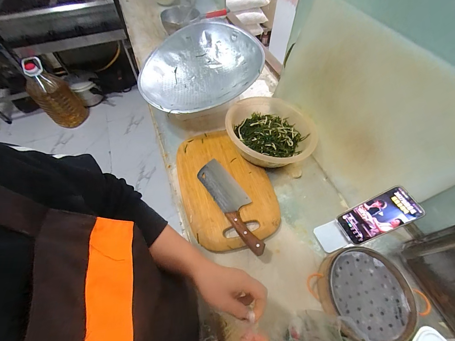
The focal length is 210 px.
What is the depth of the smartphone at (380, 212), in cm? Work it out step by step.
Edges: (345, 234), (414, 200)
Actual size across the view ~ 16.3 cm
Size in pixels = sqrt((414 - 345)**2 + (234 - 200)**2) = 77 px
Distance from the camera = focal length * actual size / size in pixels = 210 * 16.3 / 77 = 44.5 cm
